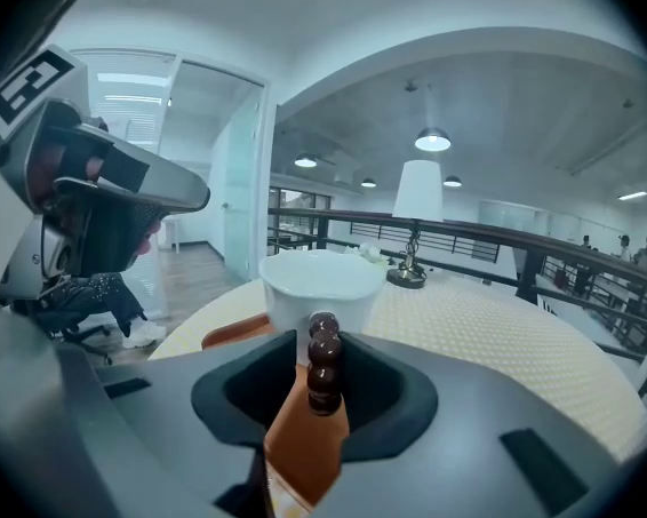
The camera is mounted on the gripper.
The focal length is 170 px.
Q: How far away does the point at x=344, y=135 sit from the point where this was shot, in centimetres? Just the number.
A: 363
Q: depth of the point at x=165, y=224
Give it in centimetres. Just the number.
A: 304
Q: What's the distance to the point at x=190, y=268 from the camera position, in centimetres? Just the number.
A: 237
Q: Pick the nearer of the point at x=174, y=273 and the point at x=192, y=161.
A: point at x=174, y=273
